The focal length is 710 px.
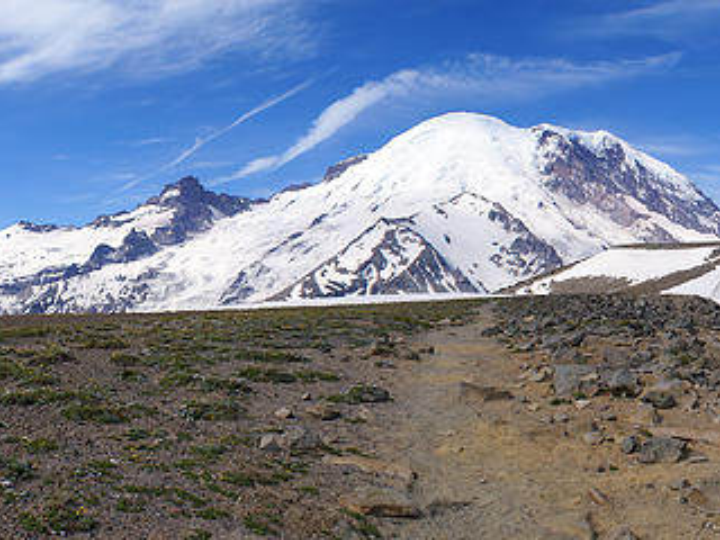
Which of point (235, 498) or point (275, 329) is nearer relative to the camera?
point (235, 498)

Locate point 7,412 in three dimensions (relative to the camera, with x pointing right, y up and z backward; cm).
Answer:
(-1149, -475, -2504)

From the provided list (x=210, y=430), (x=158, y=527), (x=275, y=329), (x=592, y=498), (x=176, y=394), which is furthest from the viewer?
(x=275, y=329)

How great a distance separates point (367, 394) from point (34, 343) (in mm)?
22605

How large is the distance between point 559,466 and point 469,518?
16.5 feet

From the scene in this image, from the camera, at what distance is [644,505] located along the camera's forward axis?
18948mm

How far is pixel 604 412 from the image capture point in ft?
87.1

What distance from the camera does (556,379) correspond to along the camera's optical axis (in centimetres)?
3099

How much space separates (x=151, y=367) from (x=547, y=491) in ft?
69.6

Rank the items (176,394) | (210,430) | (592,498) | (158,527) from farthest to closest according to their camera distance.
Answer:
1. (176,394)
2. (210,430)
3. (592,498)
4. (158,527)

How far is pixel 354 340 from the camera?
153 ft

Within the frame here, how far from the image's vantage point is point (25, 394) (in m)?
26.6

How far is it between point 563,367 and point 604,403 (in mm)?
4098

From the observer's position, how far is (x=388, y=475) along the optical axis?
21894 mm

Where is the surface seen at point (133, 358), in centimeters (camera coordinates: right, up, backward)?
(-1088, -438, -3632)

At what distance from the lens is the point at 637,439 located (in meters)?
23.0

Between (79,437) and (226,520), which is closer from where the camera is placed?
(226,520)

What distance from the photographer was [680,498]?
61.5 feet

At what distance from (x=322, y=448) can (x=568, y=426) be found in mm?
9275

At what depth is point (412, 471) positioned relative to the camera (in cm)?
2228

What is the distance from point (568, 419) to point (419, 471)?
23.8ft

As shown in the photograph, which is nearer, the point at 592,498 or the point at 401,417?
the point at 592,498

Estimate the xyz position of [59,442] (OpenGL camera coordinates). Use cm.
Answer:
(-870, -508, -2208)
